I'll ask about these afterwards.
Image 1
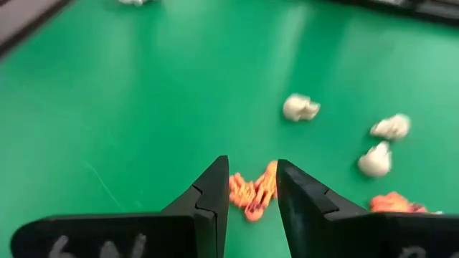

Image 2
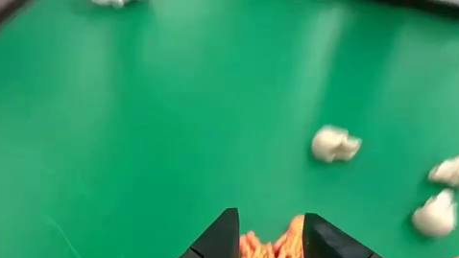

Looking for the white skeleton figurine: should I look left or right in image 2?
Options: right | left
right

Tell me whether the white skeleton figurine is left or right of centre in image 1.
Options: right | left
right

